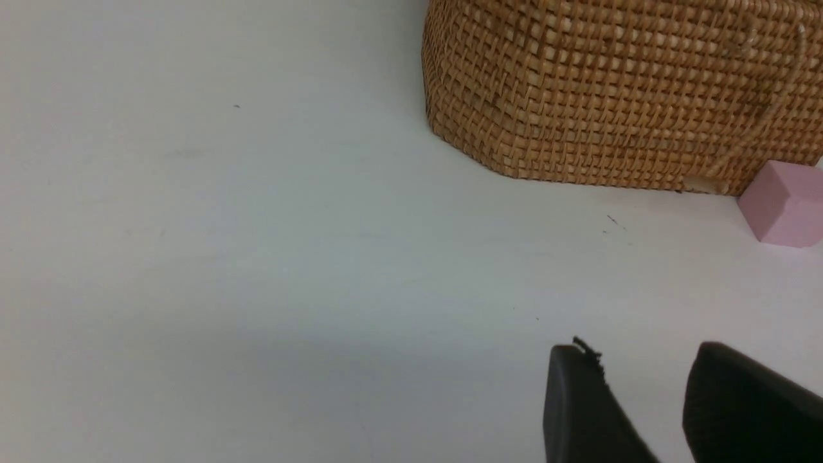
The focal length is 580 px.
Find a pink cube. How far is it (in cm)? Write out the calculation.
Position in the image: (781, 200)
Edge pixels: (780, 162), (780, 244)
Apparent size = 244 - 162 = 82 px
Actual size ≈ 4.7 cm
Depth = focal length × actual size / apparent size = 580 × 4.7 / 82 = 33.2 cm
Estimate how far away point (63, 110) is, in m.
0.307
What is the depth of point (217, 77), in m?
0.353
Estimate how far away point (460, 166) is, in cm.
33.4
